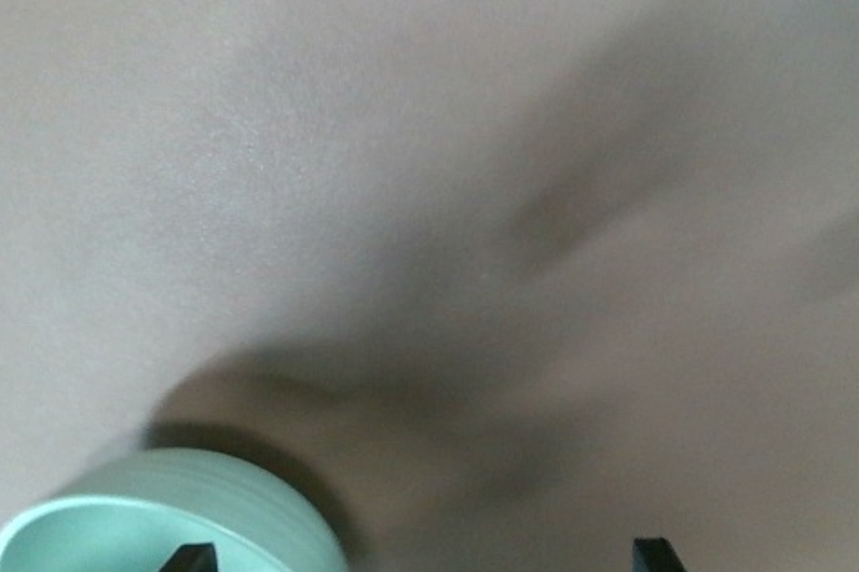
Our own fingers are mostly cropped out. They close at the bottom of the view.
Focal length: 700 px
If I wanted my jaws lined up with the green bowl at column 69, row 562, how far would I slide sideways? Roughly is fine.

Roughly 15 centimetres left.

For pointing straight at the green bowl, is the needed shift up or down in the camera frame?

Move down in the image.

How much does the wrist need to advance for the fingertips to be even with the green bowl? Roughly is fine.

Still 11 centimetres.

